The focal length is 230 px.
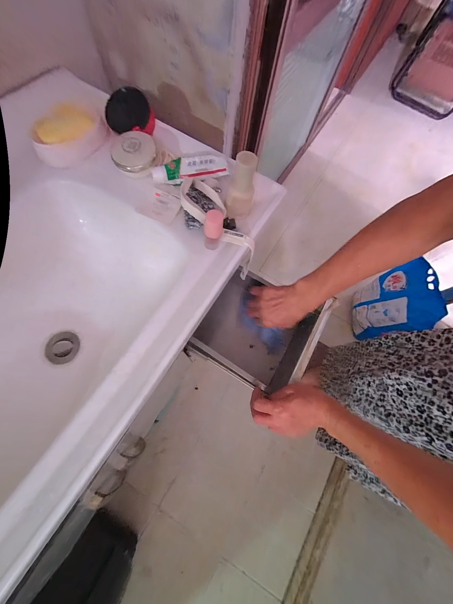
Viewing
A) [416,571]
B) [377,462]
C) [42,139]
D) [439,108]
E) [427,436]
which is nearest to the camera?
[377,462]

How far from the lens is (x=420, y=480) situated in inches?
9.88

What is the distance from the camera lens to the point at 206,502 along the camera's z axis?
88.9 cm

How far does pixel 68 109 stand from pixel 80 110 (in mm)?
19

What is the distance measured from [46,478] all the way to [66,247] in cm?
33.8

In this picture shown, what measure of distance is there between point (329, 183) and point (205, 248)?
4.243ft

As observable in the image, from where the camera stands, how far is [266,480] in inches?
35.34

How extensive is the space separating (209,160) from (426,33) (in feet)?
6.71

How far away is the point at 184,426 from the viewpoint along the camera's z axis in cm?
94.5

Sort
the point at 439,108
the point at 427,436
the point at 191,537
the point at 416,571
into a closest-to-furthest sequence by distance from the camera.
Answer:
the point at 427,436 < the point at 416,571 < the point at 191,537 < the point at 439,108

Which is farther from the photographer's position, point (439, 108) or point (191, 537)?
point (439, 108)

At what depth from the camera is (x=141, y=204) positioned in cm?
36.0

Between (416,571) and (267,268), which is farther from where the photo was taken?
(267,268)

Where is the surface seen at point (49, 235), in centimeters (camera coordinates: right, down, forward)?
(-30.2, -11.4, 38.4)

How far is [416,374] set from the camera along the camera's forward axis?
1.429 ft

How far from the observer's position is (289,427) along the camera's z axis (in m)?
0.36

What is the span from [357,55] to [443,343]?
191.0 centimetres

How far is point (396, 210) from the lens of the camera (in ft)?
0.99

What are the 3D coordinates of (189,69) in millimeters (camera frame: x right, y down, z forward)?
(-61, -383, 372)

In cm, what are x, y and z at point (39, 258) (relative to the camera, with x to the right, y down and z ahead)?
(-32.4, -7.5, 39.0)

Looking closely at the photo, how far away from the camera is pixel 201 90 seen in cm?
38.9

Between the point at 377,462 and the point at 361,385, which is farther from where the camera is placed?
the point at 361,385

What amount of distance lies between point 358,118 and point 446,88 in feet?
1.57
